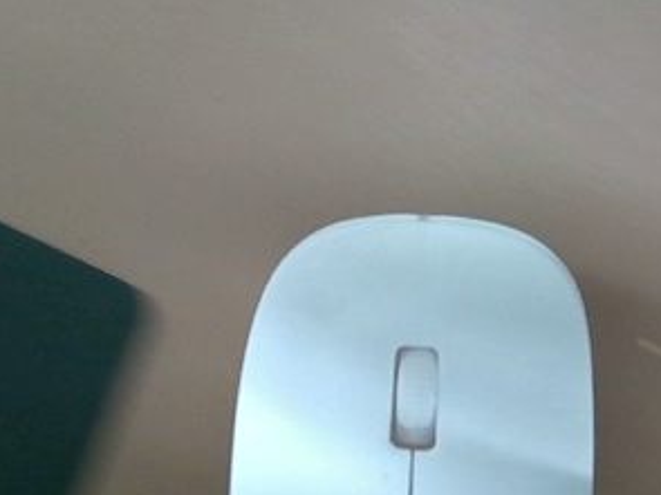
Is the mouse at (413, 482) out past 0.07 m from the camera? True or false? -> True
Distance of pixel (420, 7) from the lens? -> 0.272 m
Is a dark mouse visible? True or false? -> False
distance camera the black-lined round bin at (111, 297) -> Black-lined round bin not found
In three-dimensional space, how far apart are pixel (182, 449) and pixel (196, 269)? -> 0.063 m
